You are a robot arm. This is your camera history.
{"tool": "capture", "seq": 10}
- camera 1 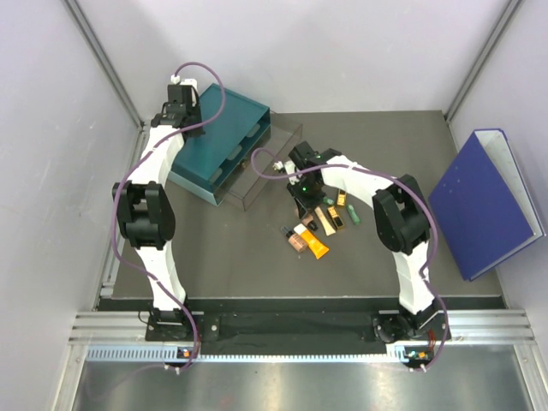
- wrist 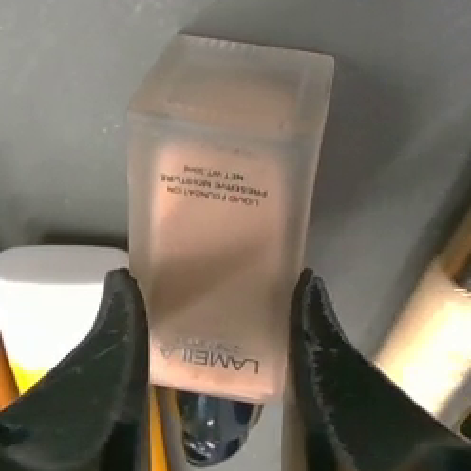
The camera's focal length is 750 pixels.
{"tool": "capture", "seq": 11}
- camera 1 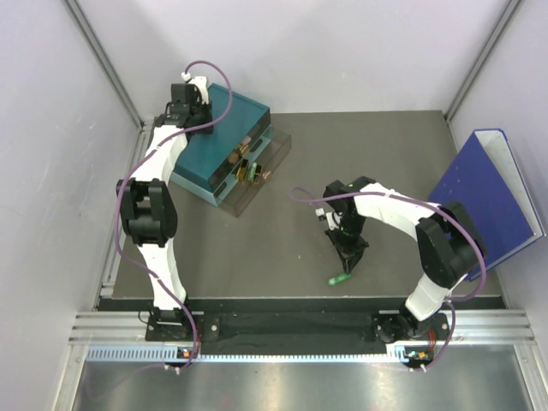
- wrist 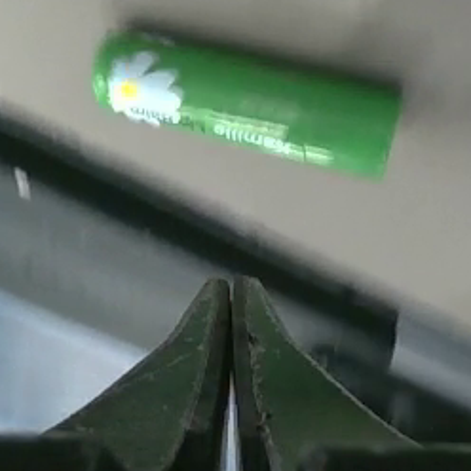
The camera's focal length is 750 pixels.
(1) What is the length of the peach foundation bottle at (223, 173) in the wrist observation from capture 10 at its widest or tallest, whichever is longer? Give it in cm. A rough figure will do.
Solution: 7 centimetres
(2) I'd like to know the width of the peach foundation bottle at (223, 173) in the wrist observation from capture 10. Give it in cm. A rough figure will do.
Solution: 3 centimetres
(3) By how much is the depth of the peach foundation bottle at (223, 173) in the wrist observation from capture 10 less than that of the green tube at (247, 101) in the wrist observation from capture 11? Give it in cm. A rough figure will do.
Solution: 5 centimetres
